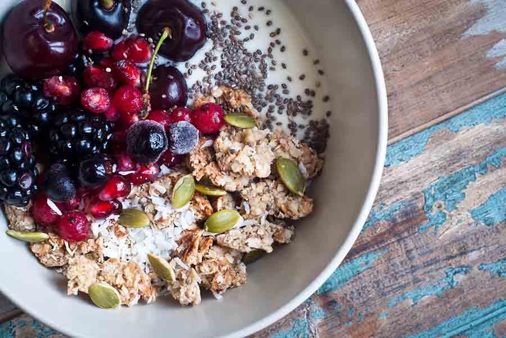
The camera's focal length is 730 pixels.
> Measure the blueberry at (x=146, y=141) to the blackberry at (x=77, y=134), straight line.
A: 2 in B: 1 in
B: 1 in
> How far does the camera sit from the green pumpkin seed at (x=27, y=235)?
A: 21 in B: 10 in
B: 10 in
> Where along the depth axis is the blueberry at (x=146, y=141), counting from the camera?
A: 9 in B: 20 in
A: 9 in
